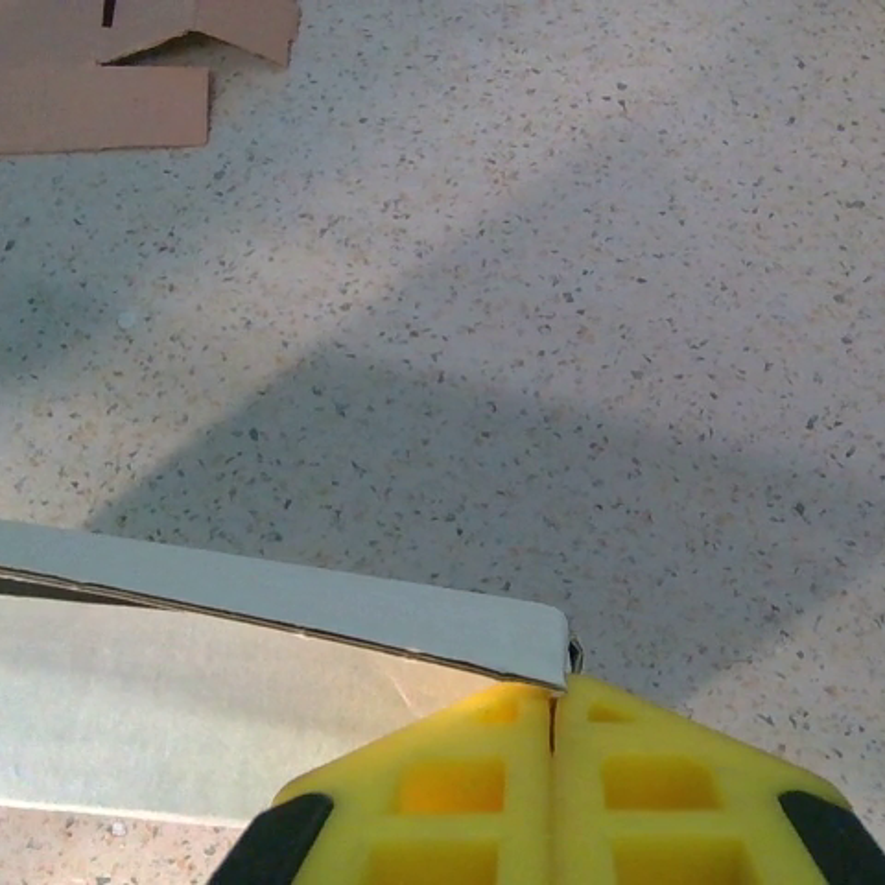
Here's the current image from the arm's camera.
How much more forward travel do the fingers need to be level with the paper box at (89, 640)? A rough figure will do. Roughly 1 centimetre.
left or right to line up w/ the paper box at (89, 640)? Hmm, left.
